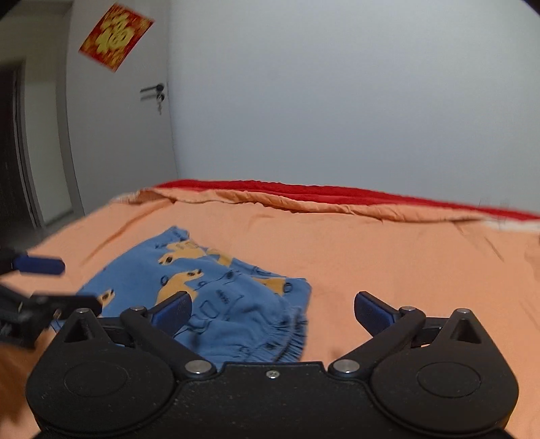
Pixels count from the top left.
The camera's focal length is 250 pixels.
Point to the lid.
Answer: I don't see the lid anywhere in the frame.
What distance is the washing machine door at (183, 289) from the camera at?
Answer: I can't see the washing machine door here.
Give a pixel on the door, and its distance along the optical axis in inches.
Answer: (111, 135), 53.7 inches
